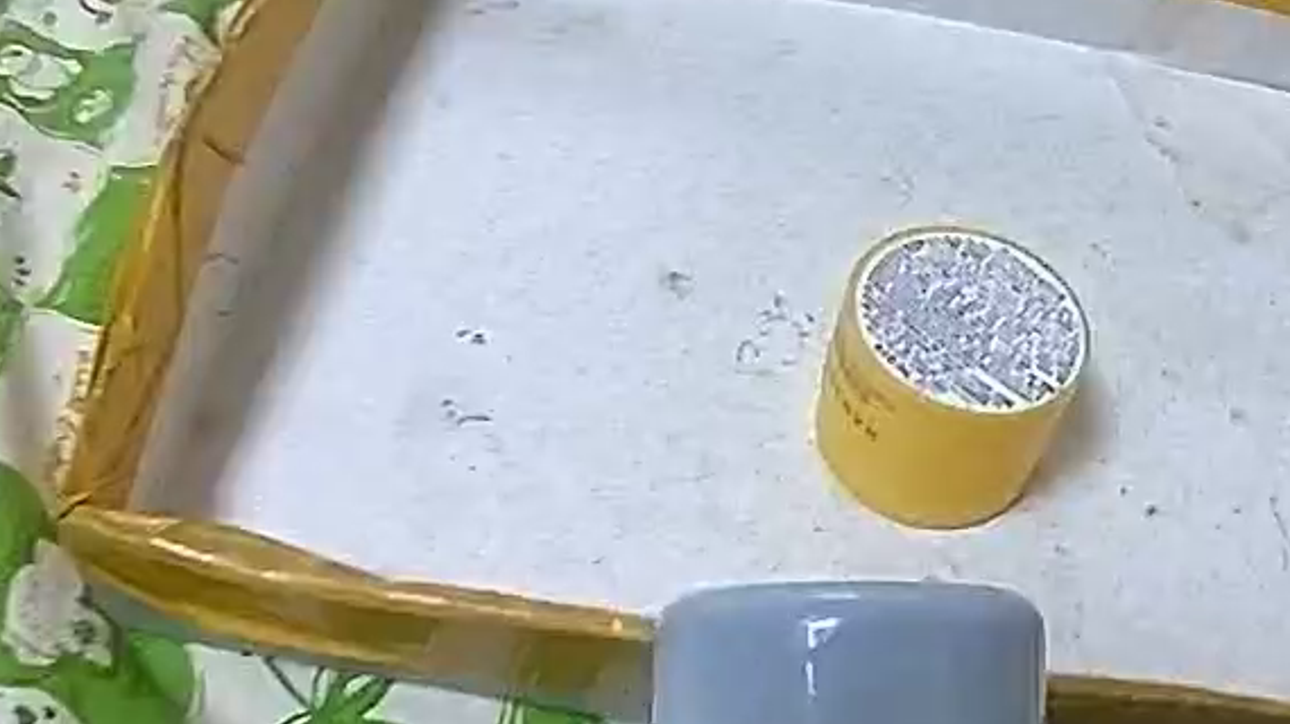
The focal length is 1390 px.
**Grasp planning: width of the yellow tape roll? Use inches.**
1.5 inches.

